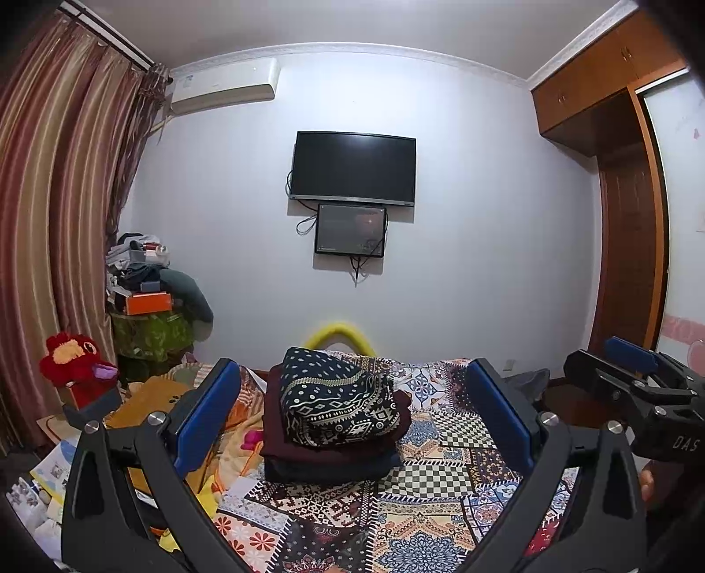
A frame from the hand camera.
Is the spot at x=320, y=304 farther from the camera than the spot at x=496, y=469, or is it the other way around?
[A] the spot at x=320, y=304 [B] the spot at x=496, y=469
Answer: [A] the spot at x=320, y=304
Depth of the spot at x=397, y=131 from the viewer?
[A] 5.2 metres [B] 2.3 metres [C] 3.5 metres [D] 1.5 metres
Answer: [D] 1.5 metres
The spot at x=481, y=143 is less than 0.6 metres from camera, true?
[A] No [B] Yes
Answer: [A] No
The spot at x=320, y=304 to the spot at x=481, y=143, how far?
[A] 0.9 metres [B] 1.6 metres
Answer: [B] 1.6 metres
